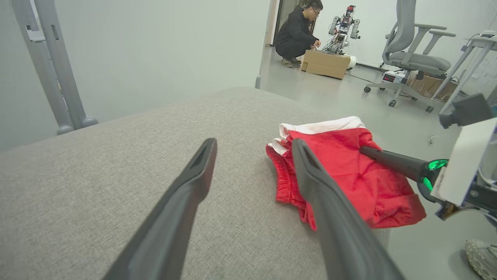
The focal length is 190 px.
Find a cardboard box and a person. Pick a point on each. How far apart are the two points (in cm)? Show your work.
Cardboard box: pixel (324, 64), depth ~ 258.5 cm
Person: pixel (297, 33), depth ~ 263.9 cm
Difference in the image plane ~ 58.5 cm
Depth difference = 263.9 - 258.5 = 5.4 cm
Straight-line distance = sqrt(difference in the image plane**2 + depth difference**2) = sqrt(58.5**2 + 5.4**2) = 58.7 cm
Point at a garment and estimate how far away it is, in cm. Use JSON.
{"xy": [349, 171], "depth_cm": 24.0}
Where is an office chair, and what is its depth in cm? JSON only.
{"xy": [411, 58], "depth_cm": 180.2}
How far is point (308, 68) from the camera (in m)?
2.69
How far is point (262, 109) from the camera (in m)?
0.47
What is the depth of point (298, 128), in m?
0.27
